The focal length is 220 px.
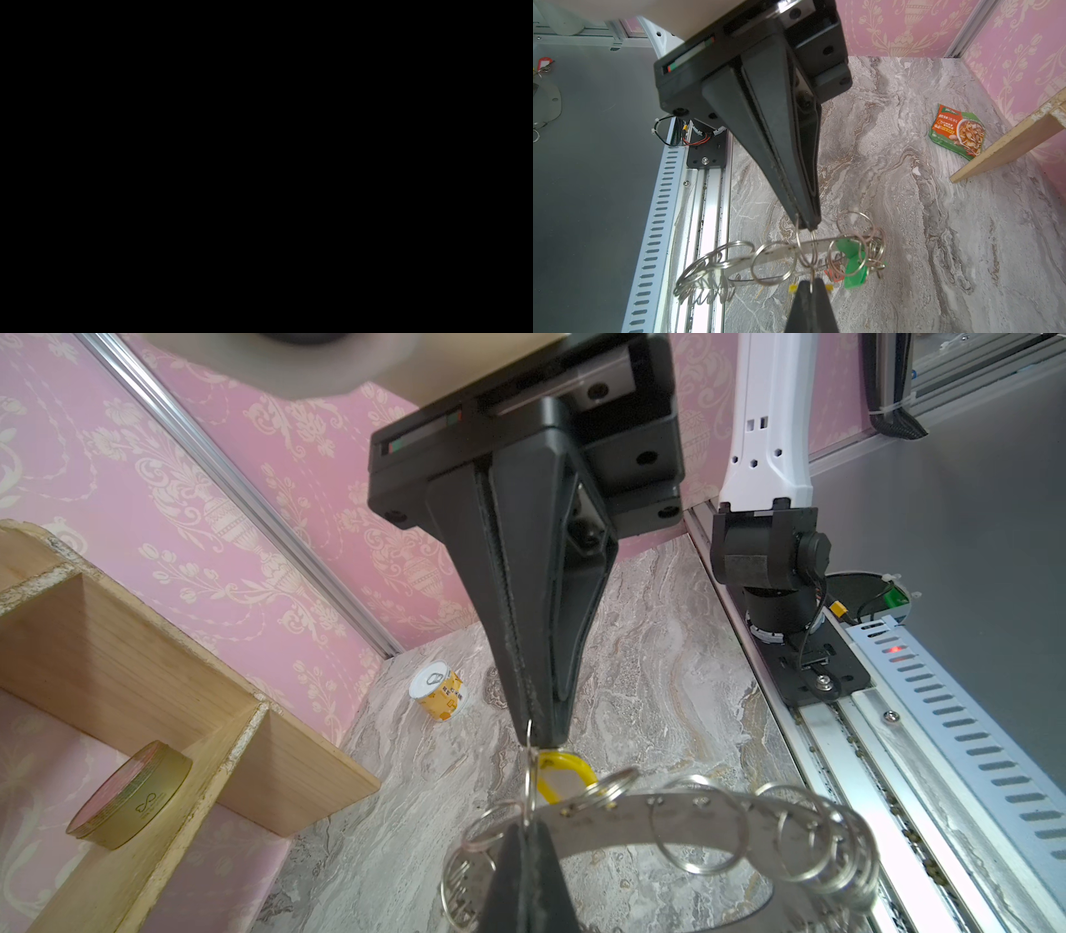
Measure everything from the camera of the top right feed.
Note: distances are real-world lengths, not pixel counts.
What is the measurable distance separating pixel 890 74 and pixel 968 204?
1.266 ft

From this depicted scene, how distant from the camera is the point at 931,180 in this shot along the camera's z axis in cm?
45.7

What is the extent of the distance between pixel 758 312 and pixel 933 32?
865mm

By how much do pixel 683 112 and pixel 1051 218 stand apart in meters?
0.679

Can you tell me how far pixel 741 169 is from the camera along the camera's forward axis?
43.8cm

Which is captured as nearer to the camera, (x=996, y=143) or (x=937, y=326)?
(x=937, y=326)

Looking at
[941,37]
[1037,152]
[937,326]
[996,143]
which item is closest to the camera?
[937,326]

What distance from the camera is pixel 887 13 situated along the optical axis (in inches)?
24.83

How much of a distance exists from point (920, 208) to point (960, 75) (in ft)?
1.570

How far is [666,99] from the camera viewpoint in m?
0.114

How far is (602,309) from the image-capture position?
0.316m

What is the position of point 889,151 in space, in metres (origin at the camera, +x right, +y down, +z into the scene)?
(0.205, -0.032, 0.486)

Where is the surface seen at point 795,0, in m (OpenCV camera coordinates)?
(-0.002, -0.071, 0.101)

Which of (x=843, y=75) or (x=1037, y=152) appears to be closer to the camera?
(x=843, y=75)

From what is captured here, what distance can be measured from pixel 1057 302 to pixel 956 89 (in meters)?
0.504

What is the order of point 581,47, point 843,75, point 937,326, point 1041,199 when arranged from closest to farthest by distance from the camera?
1. point 843,75
2. point 937,326
3. point 1041,199
4. point 581,47

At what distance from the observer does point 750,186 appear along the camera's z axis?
0.423 m

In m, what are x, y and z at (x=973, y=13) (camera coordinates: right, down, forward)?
(0.534, -0.438, 0.642)

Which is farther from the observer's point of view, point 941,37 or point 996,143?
point 941,37

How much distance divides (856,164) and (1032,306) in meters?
0.371

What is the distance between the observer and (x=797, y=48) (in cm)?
11.8

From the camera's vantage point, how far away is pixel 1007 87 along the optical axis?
1.929 ft

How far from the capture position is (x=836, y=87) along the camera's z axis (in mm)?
143
